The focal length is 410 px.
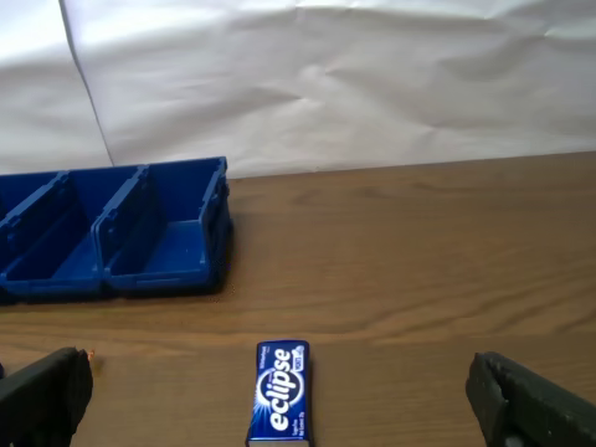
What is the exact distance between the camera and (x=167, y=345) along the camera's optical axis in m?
0.335

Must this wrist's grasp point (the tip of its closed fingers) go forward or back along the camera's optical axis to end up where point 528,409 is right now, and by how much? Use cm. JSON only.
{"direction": "back", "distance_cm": 2.1}

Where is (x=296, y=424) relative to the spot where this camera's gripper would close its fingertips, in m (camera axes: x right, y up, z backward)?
(0.002, -0.089, -0.144)

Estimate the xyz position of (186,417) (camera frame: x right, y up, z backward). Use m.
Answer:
(-0.077, -0.134, -0.275)

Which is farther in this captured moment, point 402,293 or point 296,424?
point 402,293

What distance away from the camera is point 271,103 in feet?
1.857

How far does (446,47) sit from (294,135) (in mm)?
229

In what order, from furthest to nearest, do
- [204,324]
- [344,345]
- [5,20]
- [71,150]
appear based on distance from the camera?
[71,150]
[5,20]
[204,324]
[344,345]

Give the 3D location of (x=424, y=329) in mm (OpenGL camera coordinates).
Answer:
(102, -86, -333)

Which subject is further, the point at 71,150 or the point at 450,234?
the point at 71,150

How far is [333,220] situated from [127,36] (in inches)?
13.95

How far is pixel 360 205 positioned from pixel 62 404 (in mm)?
464

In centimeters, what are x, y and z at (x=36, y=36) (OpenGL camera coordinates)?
(-34.1, 24.4, -51.6)

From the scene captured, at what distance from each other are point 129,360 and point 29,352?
3.78 inches

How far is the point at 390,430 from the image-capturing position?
0.850ft

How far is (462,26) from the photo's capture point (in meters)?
0.521

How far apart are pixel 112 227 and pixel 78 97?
0.284 meters

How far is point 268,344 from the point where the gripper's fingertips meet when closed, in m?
0.207

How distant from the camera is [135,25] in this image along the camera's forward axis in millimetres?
510

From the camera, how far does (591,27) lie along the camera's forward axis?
1.739ft

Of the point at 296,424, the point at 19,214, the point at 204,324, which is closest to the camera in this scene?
the point at 296,424

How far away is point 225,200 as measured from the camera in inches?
17.30

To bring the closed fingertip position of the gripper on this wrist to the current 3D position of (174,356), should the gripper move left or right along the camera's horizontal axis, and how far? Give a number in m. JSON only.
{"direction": "left", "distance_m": 0.097}

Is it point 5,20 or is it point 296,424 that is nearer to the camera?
point 296,424

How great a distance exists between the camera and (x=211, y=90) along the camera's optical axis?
55.3 cm

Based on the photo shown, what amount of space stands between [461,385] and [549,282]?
0.511 ft

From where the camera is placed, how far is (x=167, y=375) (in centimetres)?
30.8
